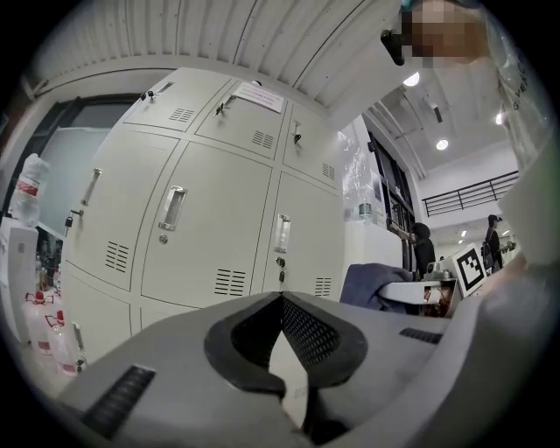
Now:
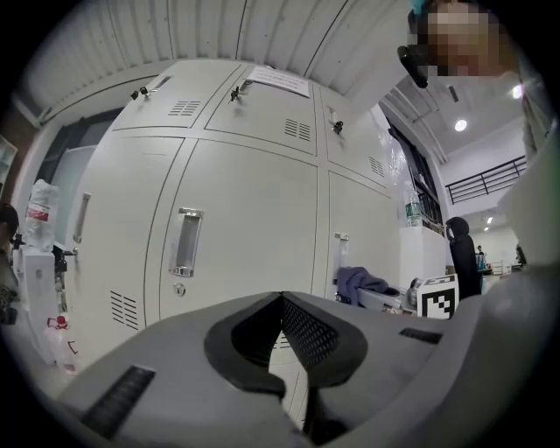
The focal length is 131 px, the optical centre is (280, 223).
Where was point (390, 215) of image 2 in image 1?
[336, 210]
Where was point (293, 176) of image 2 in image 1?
[252, 173]
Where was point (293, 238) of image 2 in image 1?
[246, 214]
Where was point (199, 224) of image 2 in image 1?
[184, 197]
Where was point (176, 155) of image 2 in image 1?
[172, 151]
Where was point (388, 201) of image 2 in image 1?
[335, 199]
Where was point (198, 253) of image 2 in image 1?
[180, 216]
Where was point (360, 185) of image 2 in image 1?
[308, 184]
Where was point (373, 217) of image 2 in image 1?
[316, 209]
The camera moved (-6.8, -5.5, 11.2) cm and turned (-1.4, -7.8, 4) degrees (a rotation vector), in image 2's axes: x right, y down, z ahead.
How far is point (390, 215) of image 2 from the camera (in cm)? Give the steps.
In image 1: (336, 210)
Lens distortion: too large to triangulate
Estimated depth: about 34.4 cm
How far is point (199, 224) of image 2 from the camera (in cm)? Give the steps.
In image 1: (184, 197)
Lens distortion: too large to triangulate
Estimated depth: about 19.4 cm
